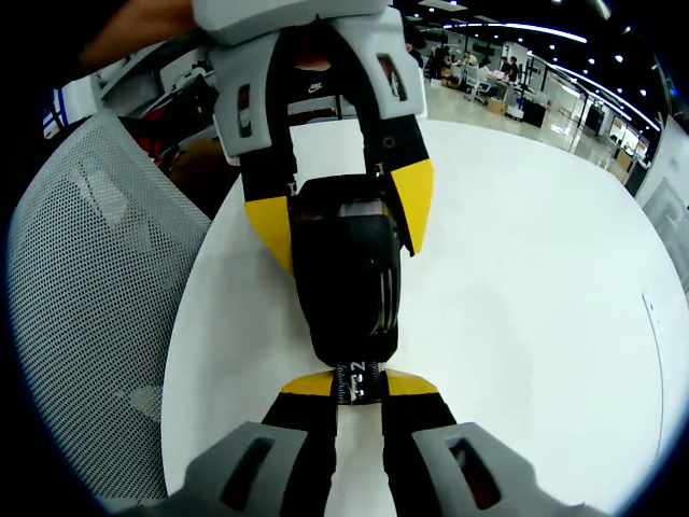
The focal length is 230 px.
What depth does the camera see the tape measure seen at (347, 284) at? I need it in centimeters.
Approx. 8.6 centimeters.
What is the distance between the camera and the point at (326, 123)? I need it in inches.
Approx. 14.6 inches.
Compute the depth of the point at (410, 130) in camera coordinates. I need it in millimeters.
Approx. 88 millimeters.
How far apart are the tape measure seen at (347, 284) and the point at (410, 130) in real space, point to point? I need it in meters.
Approx. 0.073 meters.
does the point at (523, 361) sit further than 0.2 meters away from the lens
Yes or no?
No.
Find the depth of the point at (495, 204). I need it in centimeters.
Approx. 21.4 centimeters.
